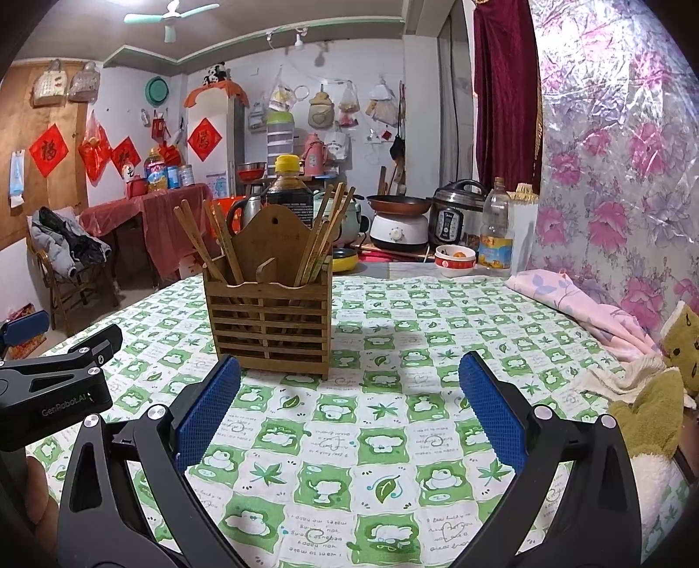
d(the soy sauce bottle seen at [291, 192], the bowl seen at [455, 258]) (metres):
0.498
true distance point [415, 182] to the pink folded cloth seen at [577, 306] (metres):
2.018
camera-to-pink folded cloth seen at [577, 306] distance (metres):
0.387
